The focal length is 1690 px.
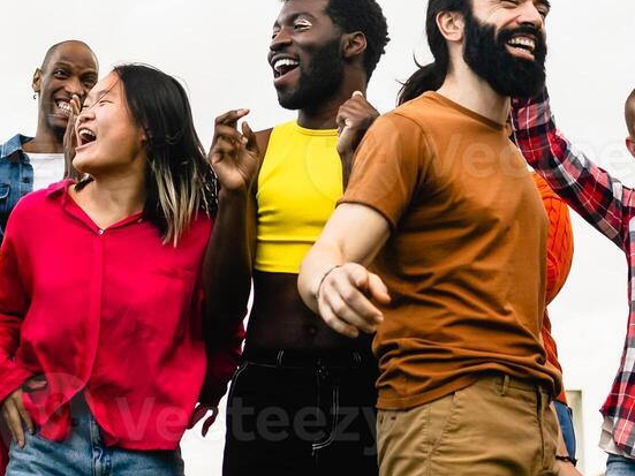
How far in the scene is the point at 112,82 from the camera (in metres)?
5.76

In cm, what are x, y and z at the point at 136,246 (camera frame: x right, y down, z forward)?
(-60, 3, 558)

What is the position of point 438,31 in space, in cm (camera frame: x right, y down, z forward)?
(38, -64, 527)

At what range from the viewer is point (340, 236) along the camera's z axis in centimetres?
453

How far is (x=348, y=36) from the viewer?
20.0 feet

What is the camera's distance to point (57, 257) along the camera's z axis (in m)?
5.55

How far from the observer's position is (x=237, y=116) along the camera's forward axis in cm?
539

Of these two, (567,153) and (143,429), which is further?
(567,153)

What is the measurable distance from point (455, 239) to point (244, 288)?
0.93 meters

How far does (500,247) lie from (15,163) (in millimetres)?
3081

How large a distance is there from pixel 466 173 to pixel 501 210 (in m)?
0.15

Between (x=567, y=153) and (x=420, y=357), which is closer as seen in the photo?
(x=420, y=357)

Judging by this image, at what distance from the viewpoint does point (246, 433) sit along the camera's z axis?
5.47 metres

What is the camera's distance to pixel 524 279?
4944 millimetres

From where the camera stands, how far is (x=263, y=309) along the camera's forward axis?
557 cm

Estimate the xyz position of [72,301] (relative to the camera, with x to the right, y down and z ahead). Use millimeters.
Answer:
(-797, 206, 5466)

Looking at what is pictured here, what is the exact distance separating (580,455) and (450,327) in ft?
6.81

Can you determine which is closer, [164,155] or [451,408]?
[451,408]

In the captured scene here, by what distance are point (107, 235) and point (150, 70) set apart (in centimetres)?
63

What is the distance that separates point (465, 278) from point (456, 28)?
32.6 inches

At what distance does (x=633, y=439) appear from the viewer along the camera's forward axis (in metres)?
6.25
